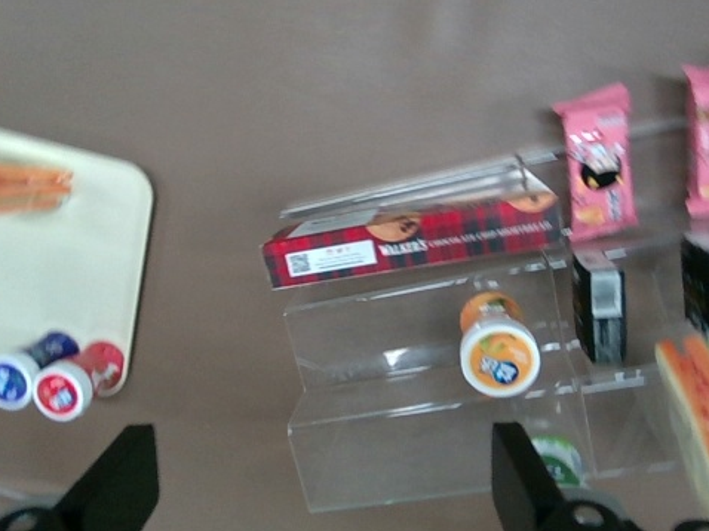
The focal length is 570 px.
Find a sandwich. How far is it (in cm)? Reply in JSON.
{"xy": [6, 184], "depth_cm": 55.7}
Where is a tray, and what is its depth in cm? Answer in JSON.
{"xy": [3, 278], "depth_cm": 64.0}
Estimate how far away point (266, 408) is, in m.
0.625
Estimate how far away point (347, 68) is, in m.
0.548
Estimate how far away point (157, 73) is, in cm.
57.4
